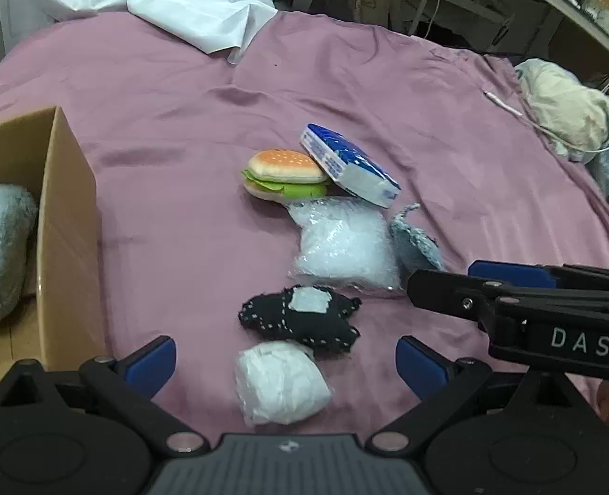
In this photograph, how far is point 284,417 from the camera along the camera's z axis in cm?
15.6

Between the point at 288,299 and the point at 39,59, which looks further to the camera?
the point at 39,59

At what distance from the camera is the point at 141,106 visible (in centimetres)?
29.2

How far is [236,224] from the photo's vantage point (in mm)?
238

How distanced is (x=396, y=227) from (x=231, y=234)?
10.8cm

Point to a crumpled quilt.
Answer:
(597, 139)

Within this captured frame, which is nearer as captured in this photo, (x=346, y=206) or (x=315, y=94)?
(x=346, y=206)

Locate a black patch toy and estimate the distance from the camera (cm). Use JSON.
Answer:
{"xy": [301, 320], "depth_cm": 18.1}

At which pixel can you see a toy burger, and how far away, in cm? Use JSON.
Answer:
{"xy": [285, 174], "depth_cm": 22.2}

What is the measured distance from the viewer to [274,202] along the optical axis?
0.823 feet

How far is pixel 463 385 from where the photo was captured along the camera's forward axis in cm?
7.9

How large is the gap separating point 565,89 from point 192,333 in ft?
2.017

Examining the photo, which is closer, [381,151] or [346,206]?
[346,206]

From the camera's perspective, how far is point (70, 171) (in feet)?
0.540

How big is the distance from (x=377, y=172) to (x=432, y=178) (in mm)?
92

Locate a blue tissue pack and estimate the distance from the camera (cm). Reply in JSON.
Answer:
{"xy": [348, 165], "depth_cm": 21.2}

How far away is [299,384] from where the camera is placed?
0.162 meters

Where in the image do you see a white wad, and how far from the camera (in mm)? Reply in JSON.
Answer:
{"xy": [280, 388], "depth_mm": 156}

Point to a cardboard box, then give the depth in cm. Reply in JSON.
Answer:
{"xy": [70, 233], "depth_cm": 15.0}

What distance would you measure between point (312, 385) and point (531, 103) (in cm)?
55.5

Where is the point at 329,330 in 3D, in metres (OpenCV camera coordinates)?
(0.013, 0.043, 0.177)

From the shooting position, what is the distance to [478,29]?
0.847 metres

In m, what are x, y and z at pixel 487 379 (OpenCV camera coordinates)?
(0.050, 0.035, 0.081)
